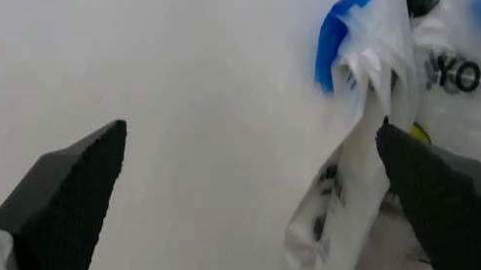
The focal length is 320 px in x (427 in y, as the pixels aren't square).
Prompt: Range to the black lettering near (462, 80)? (in centimetres) No need to be exact.
Response: 43 cm.

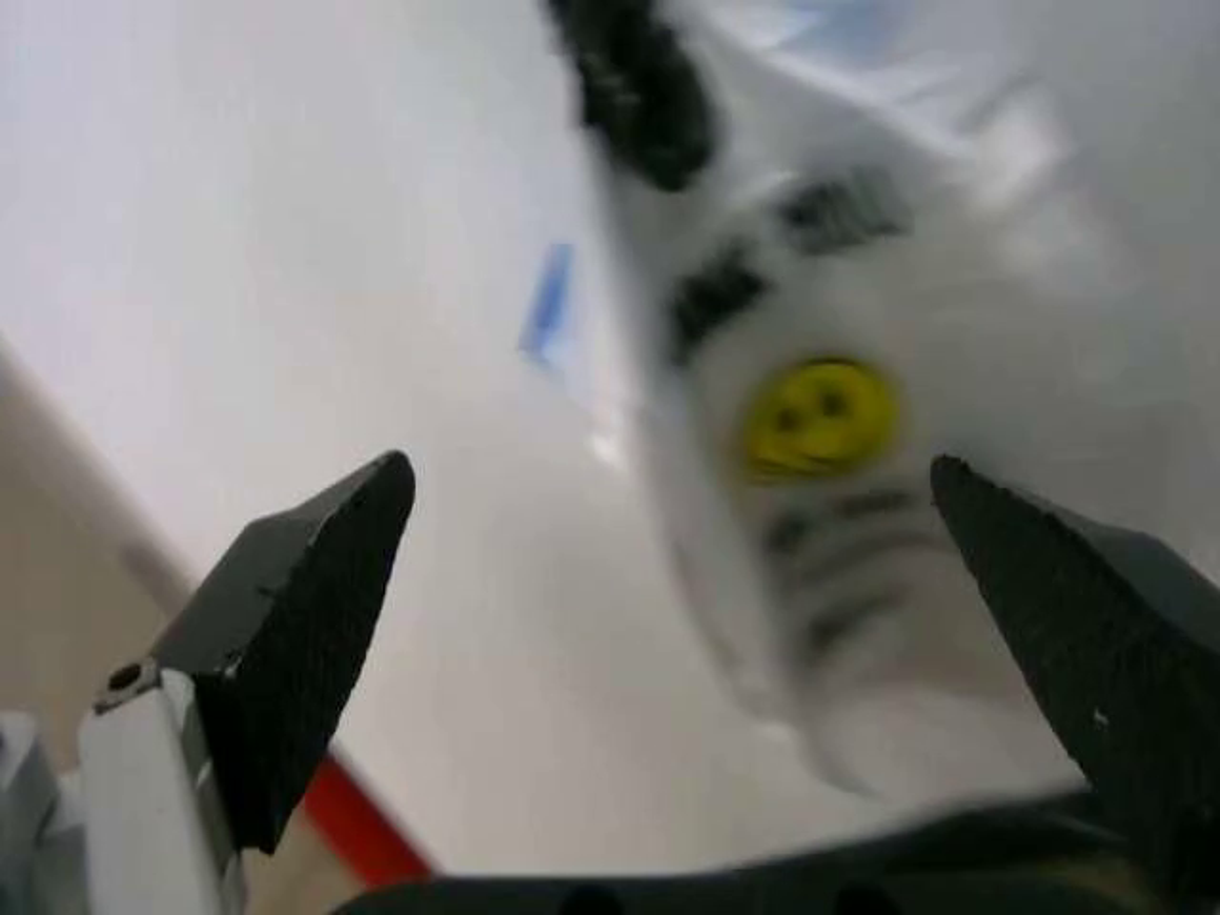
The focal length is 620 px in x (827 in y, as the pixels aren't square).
Prompt: Range to the yellow smiley? (in centimetres) No need to be exact.
Response: 38 cm.

